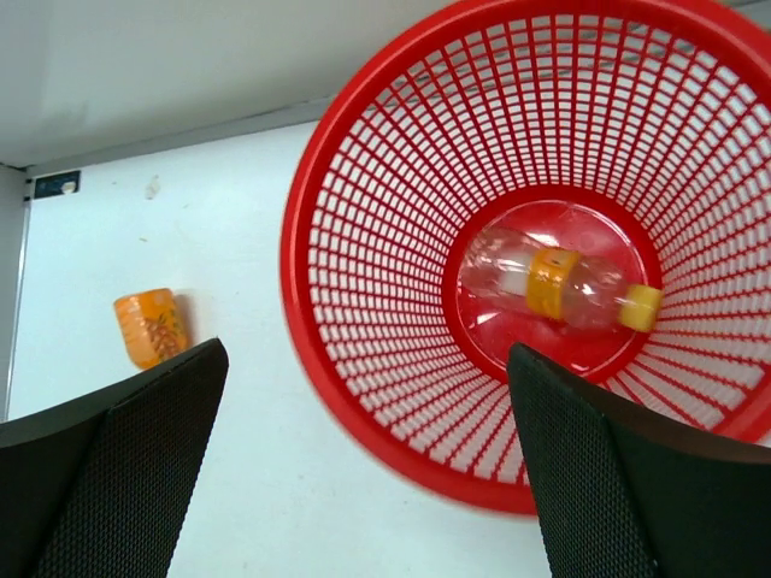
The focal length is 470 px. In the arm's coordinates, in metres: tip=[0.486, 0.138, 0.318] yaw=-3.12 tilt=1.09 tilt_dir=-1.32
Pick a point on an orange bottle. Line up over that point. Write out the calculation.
Orange bottle: at (153, 331)
Where the gripper would land: (514, 361)
Error right in the picture ≈ -0.379 m
Error up in the picture ≈ 0.032 m
Picture right, in the arm's axes = (cos(yaw), sin(yaw)) = (cos(-3.12), sin(-3.12)) = (-1.000, -0.022)
Picture up, in the arm's axes = (-sin(yaw), cos(yaw)) = (0.022, -1.000)
Move = error right × picture right + error up × picture up = -0.379 × (-1.000, -0.022) + 0.032 × (0.022, -1.000) = (0.380, -0.024) m
New position = tip + move = (0.486, 0.138) + (0.380, -0.024) = (0.866, 0.114) m
Length of the move = √(0.380² + (-0.024)²) = 0.381 m
Lined up before moving (within 0.02 m)? 0.381 ≥ 0.02, so no
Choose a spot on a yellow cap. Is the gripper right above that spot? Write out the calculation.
Yellow cap: at (641, 306)
Where the gripper would land: (514, 361)
Error right in the picture ≈ 0.101 m
Error up in the picture ≈ 0.039 m
Picture right, in the arm's axes = (cos(yaw), sin(yaw)) = (cos(-3.12), sin(-3.12)) = (-1.000, -0.022)
Picture up, in the arm's axes = (-sin(yaw), cos(yaw)) = (0.022, -1.000)
Move = error right × picture right + error up × picture up = 0.101 × (-1.000, -0.022) + 0.039 × (0.022, -1.000) = (-0.100, -0.041) m
New position = tip + move = (0.486, 0.138) + (-0.100, -0.041) = (0.386, 0.097) m
Length of the move = √((-0.100)² + (-0.041)²) = 0.108 m
Lined up (within 0.02 m)? 0.108 ≥ 0.02, so no
